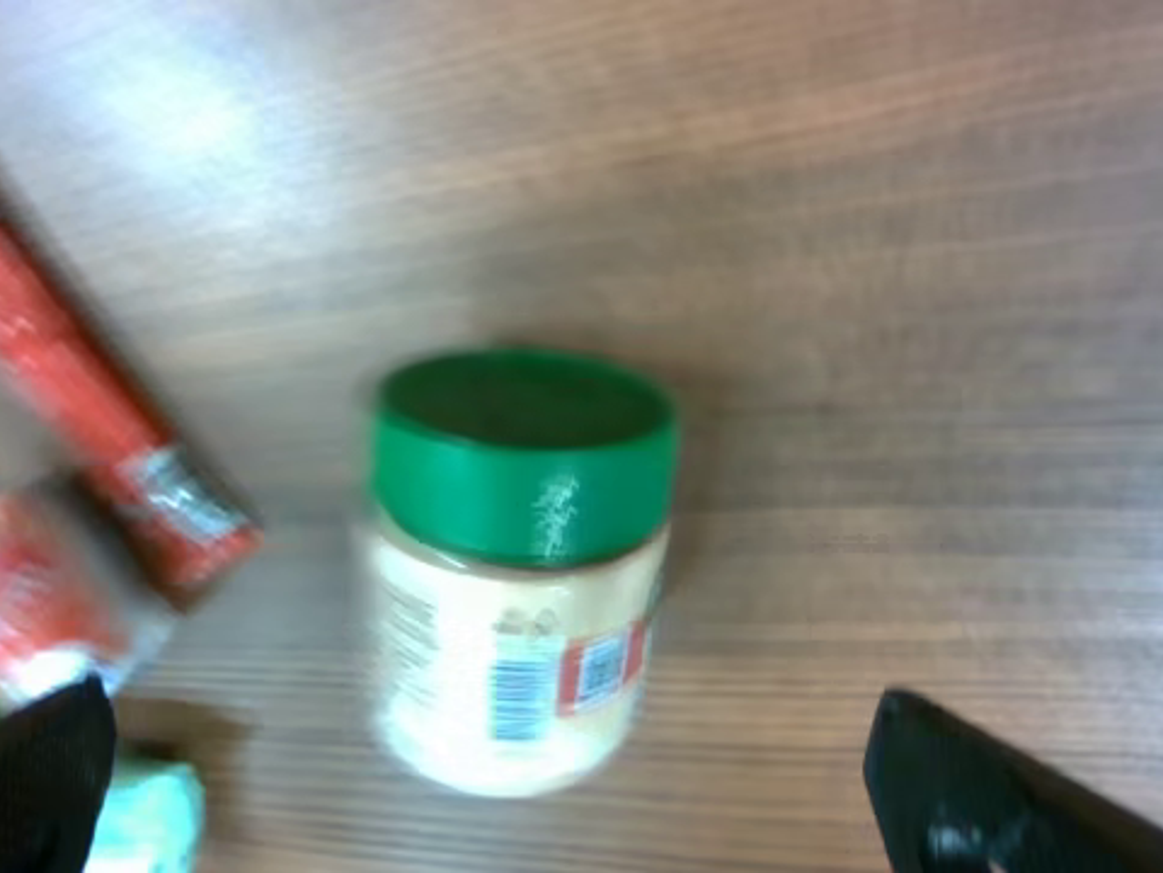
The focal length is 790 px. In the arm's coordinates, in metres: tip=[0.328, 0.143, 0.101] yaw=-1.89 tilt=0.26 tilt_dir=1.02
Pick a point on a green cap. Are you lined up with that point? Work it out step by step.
Green cap: pixel (526, 435)
Going straight down, the gripper lands at: (567, 517)
Offset right in the picture ≈ -0.009 m
Offset up in the picture ≈ 0.013 m
Picture right, in the arm's axes = (cos(yaw), sin(yaw)) = (cos(-1.89), sin(-1.89)) = (-0.314, -0.949)
Picture up, in the arm's axes = (-sin(yaw), cos(yaw)) = (0.949, -0.314)
Move = offset right * picture right + offset up * picture up = -0.009 * (-0.314, -0.949) + 0.013 * (0.949, -0.314) = (0.015, 0.004) m
Goal = tip + move = (0.328, 0.143) + (0.015, 0.004) = (0.343, 0.147) m
Distance to move = sqrt(0.015^2 + 0.004^2) = 0.016 m
Lined up (within 0.02 m)? 0.016 < 0.02, so yes
